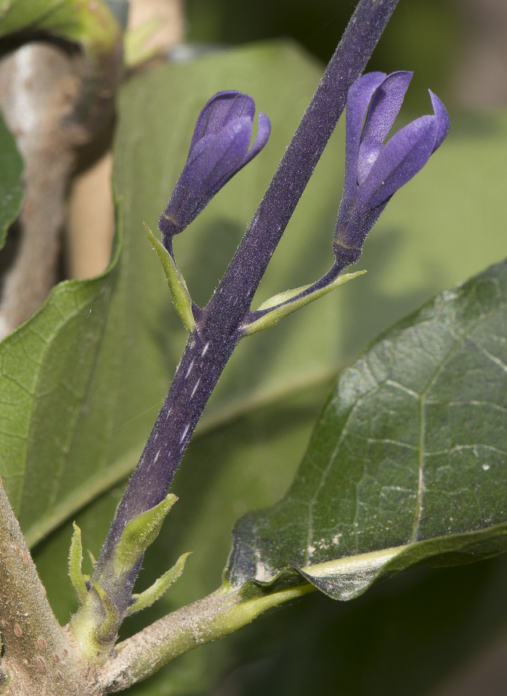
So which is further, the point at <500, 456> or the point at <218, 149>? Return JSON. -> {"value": "point at <500, 456>"}
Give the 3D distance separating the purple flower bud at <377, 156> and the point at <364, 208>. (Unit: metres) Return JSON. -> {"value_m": 0.005}
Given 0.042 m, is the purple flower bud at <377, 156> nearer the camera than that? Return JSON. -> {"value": false}
